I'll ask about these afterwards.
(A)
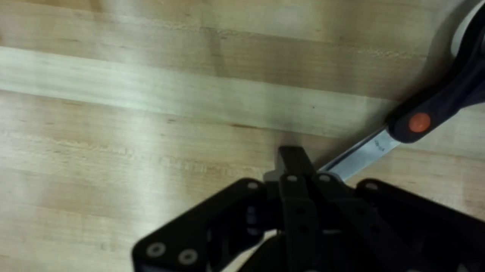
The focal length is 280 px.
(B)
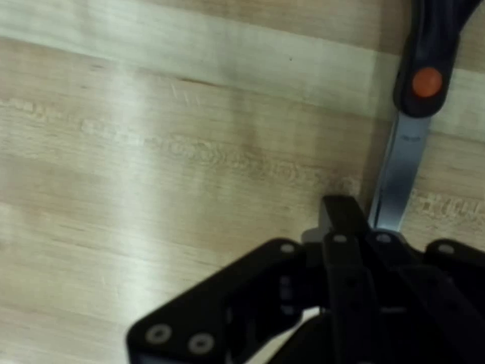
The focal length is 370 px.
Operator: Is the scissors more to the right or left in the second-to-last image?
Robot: right
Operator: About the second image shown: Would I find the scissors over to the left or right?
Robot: right
